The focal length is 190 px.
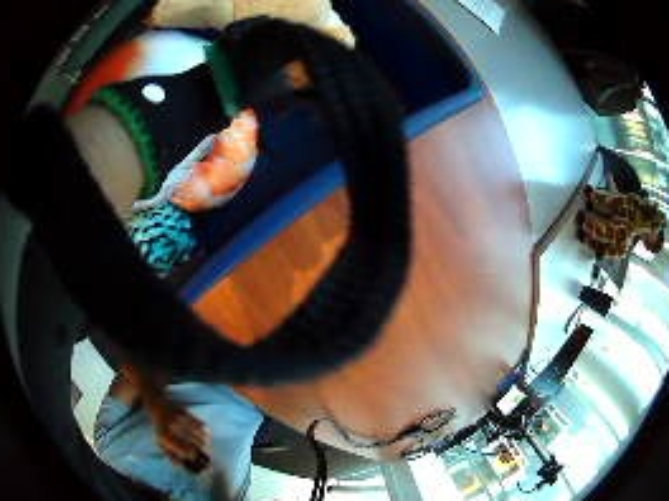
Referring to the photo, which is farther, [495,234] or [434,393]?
[434,393]

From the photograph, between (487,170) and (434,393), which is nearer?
(487,170)

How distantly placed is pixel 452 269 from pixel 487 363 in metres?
0.335

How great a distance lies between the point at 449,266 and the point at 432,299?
0.180 feet

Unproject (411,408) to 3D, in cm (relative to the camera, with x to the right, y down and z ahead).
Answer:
(17.2, 35.9, 32.9)

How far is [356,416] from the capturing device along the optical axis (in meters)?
0.313

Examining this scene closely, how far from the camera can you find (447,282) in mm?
251

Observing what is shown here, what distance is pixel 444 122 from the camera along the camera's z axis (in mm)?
188

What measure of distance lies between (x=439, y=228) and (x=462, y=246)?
0.052 meters

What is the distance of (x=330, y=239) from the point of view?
0.216 m

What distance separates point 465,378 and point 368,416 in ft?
0.794

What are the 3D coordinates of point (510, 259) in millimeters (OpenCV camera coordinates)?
(313, 15, 259)

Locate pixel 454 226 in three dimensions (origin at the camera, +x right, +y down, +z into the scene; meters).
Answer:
(0.161, -0.033, 0.228)

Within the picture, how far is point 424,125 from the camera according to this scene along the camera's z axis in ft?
0.332

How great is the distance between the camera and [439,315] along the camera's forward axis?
0.267 meters

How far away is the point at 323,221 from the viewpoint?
8.33 inches

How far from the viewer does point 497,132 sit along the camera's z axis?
194mm

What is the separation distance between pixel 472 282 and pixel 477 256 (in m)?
0.043

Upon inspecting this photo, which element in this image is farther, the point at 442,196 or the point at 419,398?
the point at 419,398

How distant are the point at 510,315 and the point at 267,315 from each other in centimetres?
48.0

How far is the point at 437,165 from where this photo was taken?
204 millimetres
